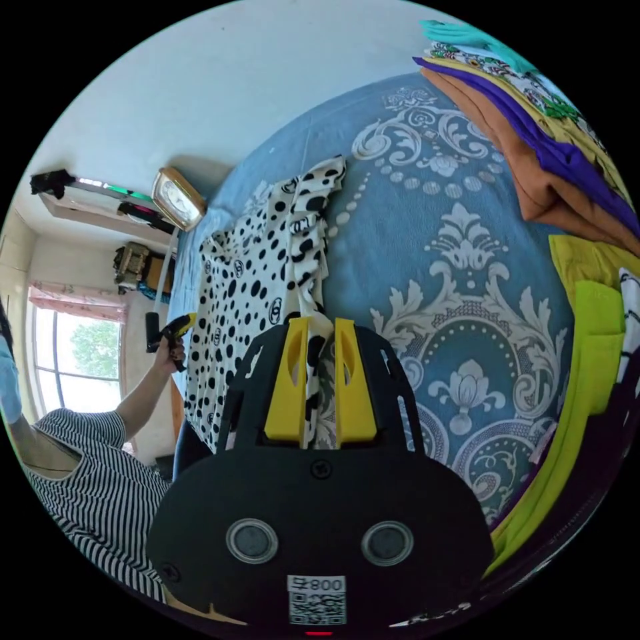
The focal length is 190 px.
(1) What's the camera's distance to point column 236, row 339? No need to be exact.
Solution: 36 centimetres
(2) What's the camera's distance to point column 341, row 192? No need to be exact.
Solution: 25 centimetres
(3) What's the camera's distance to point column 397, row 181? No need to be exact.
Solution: 19 centimetres
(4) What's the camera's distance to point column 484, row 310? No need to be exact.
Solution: 13 centimetres
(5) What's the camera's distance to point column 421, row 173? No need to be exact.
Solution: 17 centimetres
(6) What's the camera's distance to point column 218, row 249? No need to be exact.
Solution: 49 centimetres
